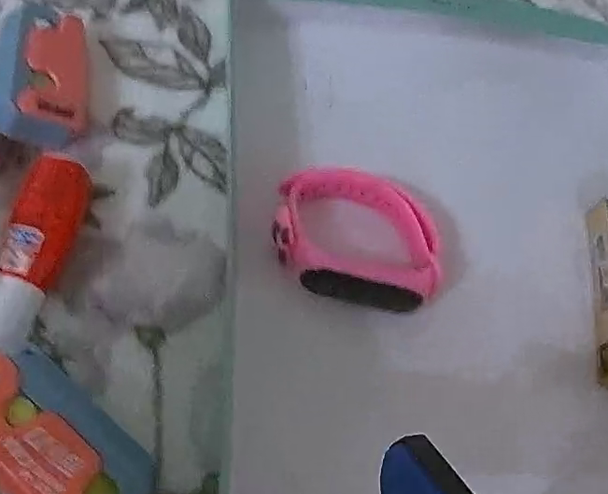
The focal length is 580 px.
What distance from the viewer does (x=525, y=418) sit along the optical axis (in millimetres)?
203

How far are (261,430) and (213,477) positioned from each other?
2.2cm

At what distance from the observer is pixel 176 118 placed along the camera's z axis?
242mm

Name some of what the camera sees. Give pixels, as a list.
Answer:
- pink wristband (356, 245)

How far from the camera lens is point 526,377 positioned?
210mm

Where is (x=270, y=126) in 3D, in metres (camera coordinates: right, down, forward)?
(-0.013, -0.051, 0.242)

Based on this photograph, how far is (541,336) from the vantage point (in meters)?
0.218

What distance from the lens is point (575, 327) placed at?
0.731ft

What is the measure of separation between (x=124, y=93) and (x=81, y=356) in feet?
0.401

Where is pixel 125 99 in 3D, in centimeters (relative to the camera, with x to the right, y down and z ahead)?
(-7.7, -6.7, 24.3)

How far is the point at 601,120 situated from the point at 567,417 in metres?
0.161

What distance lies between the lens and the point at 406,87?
10.37 inches

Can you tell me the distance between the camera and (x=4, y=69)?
0.206 meters

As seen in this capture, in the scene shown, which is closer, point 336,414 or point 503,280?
point 336,414

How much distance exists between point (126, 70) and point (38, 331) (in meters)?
0.130

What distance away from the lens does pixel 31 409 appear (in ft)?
0.528

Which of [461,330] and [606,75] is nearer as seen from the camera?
[461,330]

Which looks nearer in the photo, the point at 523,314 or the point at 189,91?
the point at 523,314
